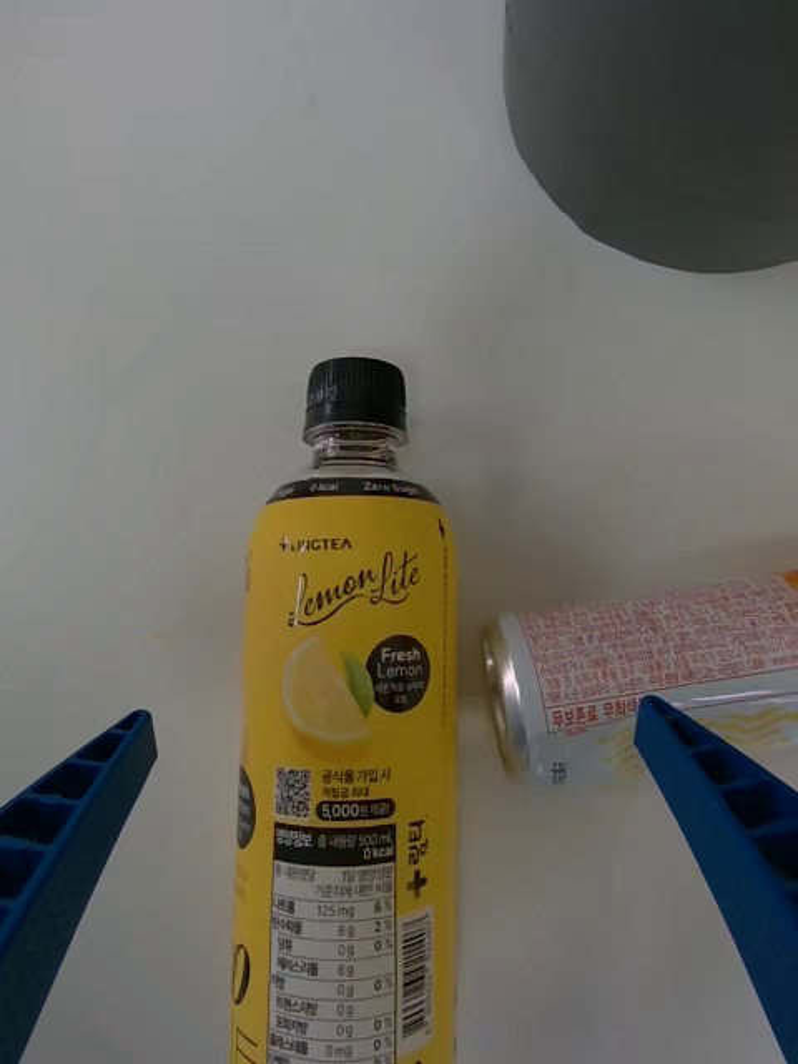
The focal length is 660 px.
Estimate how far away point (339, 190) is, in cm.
24.4
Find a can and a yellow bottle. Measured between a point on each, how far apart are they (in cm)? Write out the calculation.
Can: at (572, 692), depth ≈ 17.4 cm
Yellow bottle: at (348, 803), depth ≈ 16.1 cm
Offset in the image plane ≈ 6.4 cm
Depth offset = 17.4 - 16.1 = 1.3 cm
Straight-line distance = sqrt(offset in the image plane^2 + depth offset^2) = sqrt(6.4^2 + 1.3^2) = 6.5 cm
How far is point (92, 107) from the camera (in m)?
0.251
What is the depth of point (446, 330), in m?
0.237
